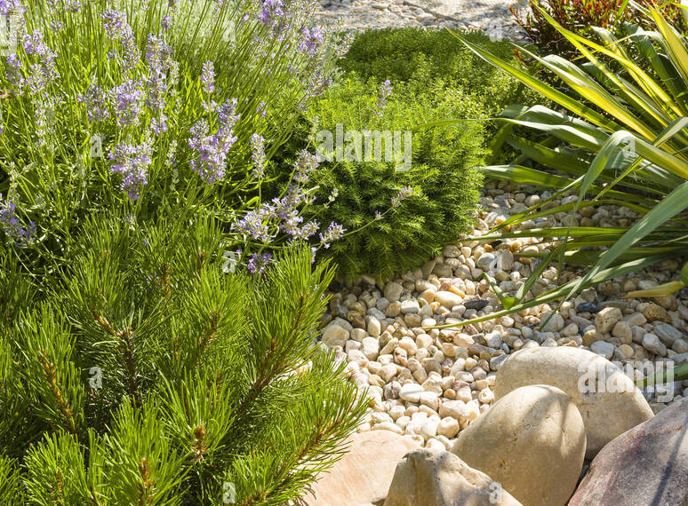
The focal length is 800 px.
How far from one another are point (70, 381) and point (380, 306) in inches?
64.6

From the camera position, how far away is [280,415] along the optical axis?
1.80 m

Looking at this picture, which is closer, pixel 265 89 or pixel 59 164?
pixel 59 164

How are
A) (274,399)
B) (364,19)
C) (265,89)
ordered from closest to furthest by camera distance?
(274,399) < (265,89) < (364,19)

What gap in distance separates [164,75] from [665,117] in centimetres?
186

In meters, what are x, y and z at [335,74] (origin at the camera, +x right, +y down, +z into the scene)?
(-0.04, -0.83, 3.65)

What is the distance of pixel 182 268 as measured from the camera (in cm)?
182

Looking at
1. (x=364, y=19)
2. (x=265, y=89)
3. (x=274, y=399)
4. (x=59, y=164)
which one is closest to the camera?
(x=274, y=399)

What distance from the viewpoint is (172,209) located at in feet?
7.56

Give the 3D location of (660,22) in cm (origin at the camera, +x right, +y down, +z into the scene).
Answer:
(116, -84, 284)

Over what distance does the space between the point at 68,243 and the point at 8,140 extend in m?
0.47

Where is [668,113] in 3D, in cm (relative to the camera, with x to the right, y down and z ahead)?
(125, -54, 302)

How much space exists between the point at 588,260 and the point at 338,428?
166cm

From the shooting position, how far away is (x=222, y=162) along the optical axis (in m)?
2.22

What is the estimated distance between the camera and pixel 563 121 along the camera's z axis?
3.19m

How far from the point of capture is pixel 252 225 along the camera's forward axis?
89.0 inches

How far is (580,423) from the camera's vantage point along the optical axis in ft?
7.20

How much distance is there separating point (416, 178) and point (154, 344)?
1.53 meters

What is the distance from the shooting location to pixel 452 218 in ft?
10.4

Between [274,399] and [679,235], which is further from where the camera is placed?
[679,235]

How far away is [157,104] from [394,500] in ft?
4.01

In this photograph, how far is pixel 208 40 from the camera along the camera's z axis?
3022 mm
